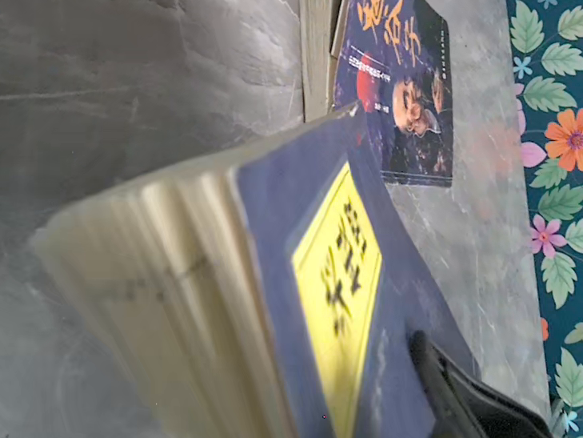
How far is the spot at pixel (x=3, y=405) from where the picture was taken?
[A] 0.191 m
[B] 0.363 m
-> [A]
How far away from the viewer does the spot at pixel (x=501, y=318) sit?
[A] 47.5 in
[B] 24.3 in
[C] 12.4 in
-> [B]
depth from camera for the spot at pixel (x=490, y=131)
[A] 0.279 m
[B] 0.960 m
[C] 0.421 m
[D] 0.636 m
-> [D]
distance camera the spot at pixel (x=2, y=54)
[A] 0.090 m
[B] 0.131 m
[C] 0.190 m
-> [C]
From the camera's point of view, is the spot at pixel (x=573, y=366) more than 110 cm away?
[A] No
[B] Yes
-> [A]
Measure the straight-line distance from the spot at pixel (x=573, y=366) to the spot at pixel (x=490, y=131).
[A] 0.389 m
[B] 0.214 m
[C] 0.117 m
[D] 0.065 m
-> [A]
